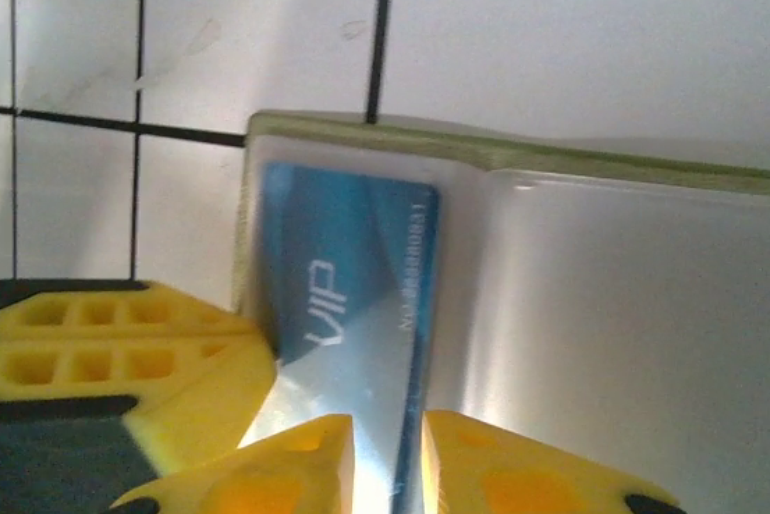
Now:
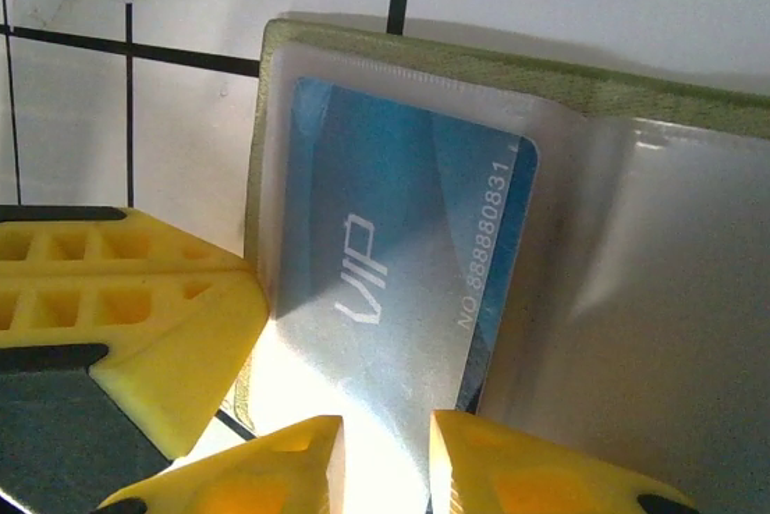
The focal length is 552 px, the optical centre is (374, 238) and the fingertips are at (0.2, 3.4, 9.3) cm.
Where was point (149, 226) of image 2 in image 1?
[168, 295]
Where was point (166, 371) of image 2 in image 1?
[187, 417]
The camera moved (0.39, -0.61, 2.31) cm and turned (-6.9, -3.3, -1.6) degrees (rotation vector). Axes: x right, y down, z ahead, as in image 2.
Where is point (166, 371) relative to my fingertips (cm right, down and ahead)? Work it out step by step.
In image 1: (187, 417)
Lens distortion: small
With the camera's turn undone = (187, 417) rotated by (6.9, 3.3, 1.6) degrees = (223, 339)
Disparity in x = 223 - 166 = 57 px
Pixels from centre = 223 - 374 = -151 px
Depth = (focal length * move right - pixels from centre * move ahead) / disparity = (552 * 0.39 - (-151) * 2.31) / 57 = (215.28 - (-348.81)) / 57 = 564.09 / 57 = 9.9 cm
Right of the camera = (x - centre x) * depth / focal length = (166 - 374) * 9.9 / 552 = -3.7 cm
Down from the camera = (y - centre y) * depth / focal length = (371 - 238) * 9.9 / 552 = 2.4 cm
Offset = (right, down, depth) - fingertips = (-3.7, 2.4, 9.9) - (0.2, 3.4, 9.3) = (-3.9, -1.0, 0.6) cm
Would closing now pinch that exact spot? maybe
